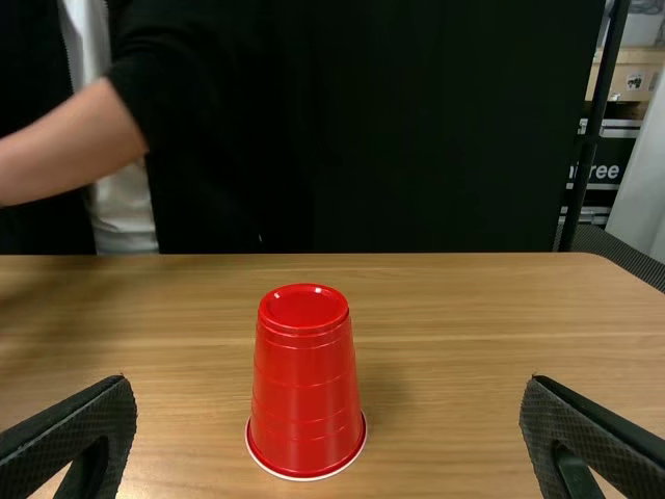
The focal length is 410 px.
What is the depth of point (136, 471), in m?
0.285
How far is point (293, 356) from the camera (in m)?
0.256
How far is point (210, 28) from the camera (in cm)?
50.2
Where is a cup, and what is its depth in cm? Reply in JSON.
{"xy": [306, 431], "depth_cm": 27.3}
